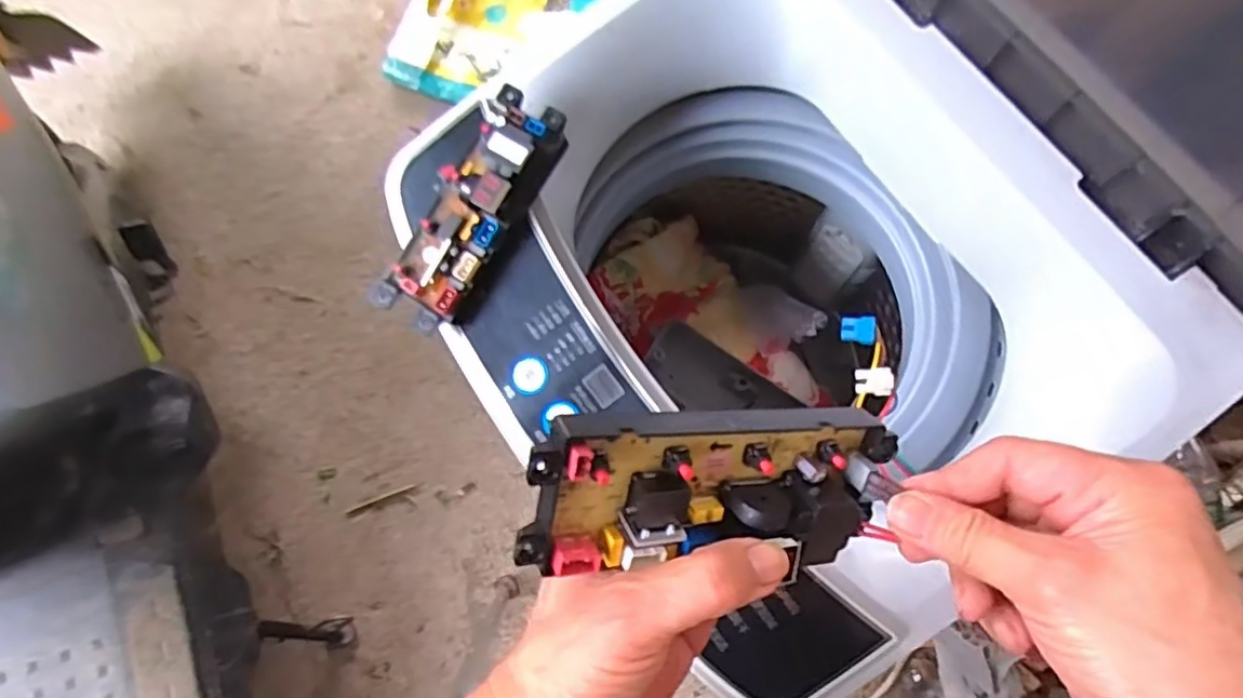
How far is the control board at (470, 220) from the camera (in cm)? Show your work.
Edges: (546, 107), (424, 327)
Physical span ≈ 15.8 cm
Span in pixels = √((546 - 424)² + (327 - 107)²) = 252 px
Focal length ≈ 700 px
Depth = focal length · physical span / span in pixels = 700 · 15.8 / 252 = 43.9 cm
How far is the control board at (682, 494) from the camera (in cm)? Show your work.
Edges: (529, 485), (894, 485)
Physical span ≈ 14.2 cm
Span in pixels = 894 - 529 = 365 px
Depth = focal length · physical span / span in pixels = 700 · 14.2 / 365 = 27.2 cm
